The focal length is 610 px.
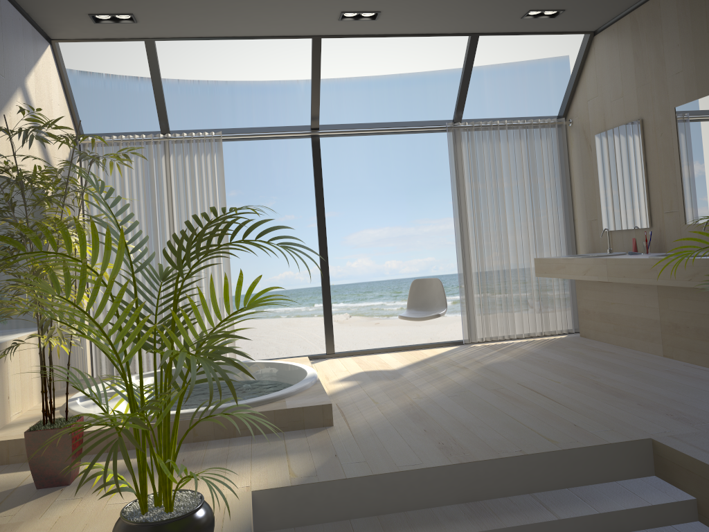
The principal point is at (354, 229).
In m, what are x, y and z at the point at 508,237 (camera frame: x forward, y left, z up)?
(5.85, -1.47, -0.08)

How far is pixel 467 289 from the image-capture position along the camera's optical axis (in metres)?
5.77

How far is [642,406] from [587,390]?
17.8 inches

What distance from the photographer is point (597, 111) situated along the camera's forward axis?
18.0 feet

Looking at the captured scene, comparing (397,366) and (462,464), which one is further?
(397,366)

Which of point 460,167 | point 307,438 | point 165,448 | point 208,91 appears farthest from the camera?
point 208,91

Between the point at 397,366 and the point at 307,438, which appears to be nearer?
the point at 307,438

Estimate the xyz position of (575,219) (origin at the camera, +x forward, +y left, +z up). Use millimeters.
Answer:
(5999, -2165, 98)

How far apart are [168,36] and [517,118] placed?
3325 mm

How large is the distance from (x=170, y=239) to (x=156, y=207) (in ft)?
0.99

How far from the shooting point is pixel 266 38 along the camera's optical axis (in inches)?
196

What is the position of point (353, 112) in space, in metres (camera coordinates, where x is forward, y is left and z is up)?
(16.15, 0.03, 3.07)

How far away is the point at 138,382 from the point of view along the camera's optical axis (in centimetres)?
447

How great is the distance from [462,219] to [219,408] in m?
3.18

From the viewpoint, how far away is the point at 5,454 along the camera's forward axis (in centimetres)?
314

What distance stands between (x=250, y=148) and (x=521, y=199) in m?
10.9

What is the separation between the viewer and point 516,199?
584 centimetres

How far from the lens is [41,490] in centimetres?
274

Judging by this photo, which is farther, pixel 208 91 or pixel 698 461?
pixel 208 91

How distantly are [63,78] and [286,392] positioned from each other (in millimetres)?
3196

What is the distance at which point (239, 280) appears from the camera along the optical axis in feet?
5.72

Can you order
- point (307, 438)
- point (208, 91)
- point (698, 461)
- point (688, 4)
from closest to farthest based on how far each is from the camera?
point (698, 461), point (307, 438), point (688, 4), point (208, 91)

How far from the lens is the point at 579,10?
16.1ft
